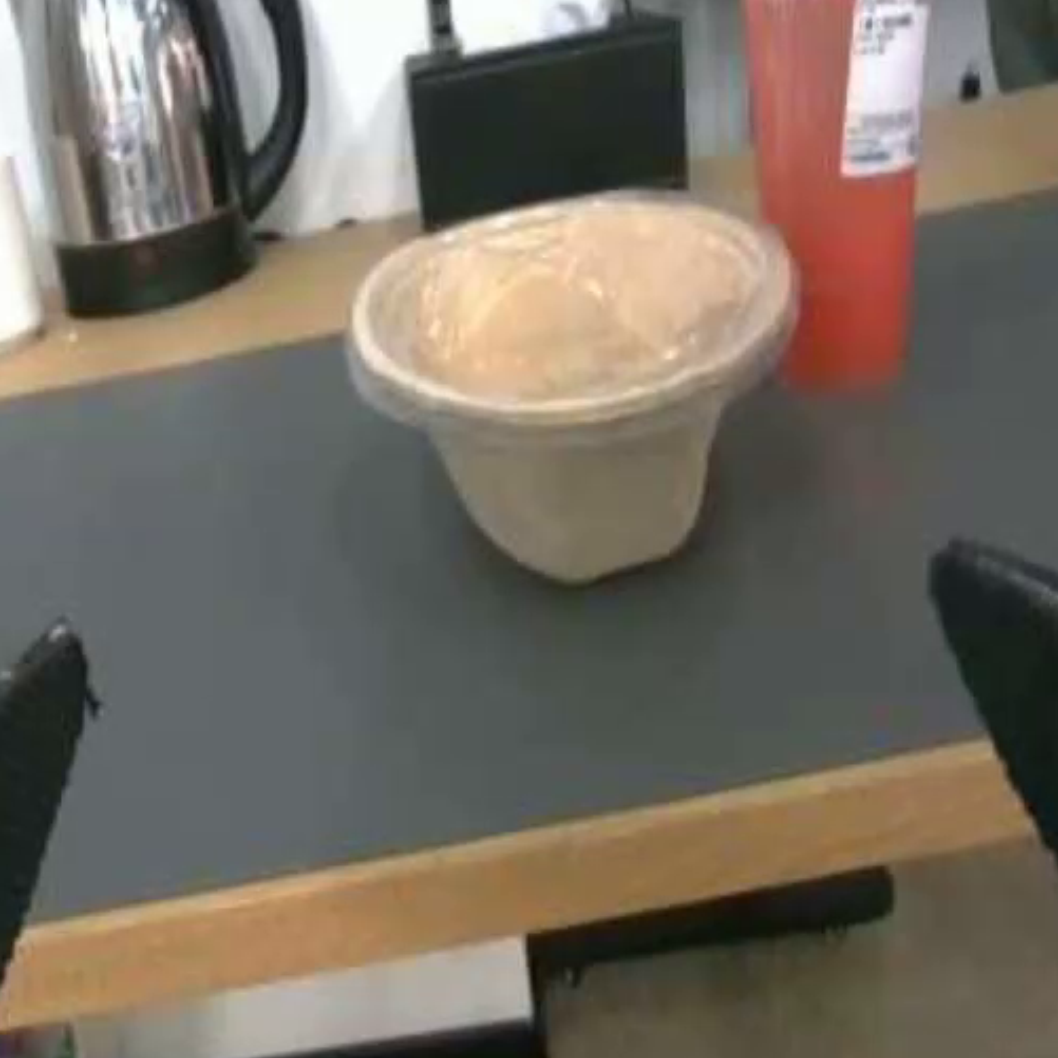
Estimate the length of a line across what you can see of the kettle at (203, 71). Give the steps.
Actual size ≈ 20.1 cm
Opposite edges: (27, 93), (304, 59)
Size in pixels = √((304 - 27)² + (93 - 59)²) = 279 px
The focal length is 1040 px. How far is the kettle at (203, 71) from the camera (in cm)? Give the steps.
Depth = focal length · actual size / size in pixels = 1040 · 20.1 / 279 = 74.9 cm
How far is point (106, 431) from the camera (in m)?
0.566
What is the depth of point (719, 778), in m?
0.267
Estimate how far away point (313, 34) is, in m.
0.846
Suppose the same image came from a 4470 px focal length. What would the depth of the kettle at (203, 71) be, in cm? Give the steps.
Depth = focal length · actual size / size in pixels = 4470 · 20.1 / 279 = 322.0 cm
